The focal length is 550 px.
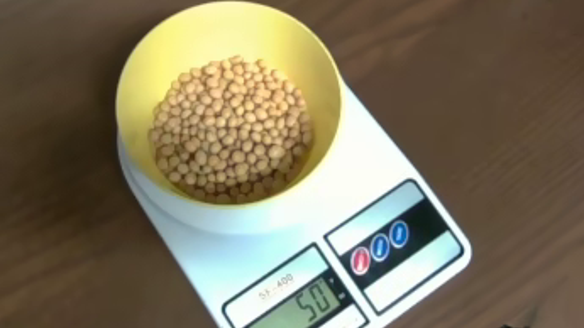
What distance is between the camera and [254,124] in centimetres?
32.1

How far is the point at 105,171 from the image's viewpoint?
354 mm

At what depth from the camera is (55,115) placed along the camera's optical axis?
364 millimetres

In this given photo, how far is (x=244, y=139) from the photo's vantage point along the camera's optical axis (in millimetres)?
316

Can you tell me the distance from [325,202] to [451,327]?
106 mm

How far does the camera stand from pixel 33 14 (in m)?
0.391

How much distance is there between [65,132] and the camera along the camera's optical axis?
0.361 m

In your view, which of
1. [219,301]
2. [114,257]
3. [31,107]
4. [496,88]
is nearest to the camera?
[219,301]

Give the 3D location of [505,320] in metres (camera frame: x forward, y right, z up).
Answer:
(0.348, 0.127, -0.095)

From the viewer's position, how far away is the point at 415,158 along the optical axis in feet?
1.244

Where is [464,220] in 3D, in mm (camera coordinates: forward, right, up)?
(367, 108, -37)

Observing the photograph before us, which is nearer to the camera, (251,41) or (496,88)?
(251,41)

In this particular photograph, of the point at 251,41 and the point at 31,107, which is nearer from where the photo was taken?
the point at 251,41

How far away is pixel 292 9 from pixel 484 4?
0.143 m

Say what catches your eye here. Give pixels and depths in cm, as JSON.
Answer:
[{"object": "white scale", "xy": [202, 252], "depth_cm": 31.9}, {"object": "yellow-green bowl", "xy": [141, 75], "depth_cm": 30.3}]

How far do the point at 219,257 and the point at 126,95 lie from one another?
0.107 m

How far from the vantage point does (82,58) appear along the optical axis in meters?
0.382

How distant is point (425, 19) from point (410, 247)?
0.583 feet
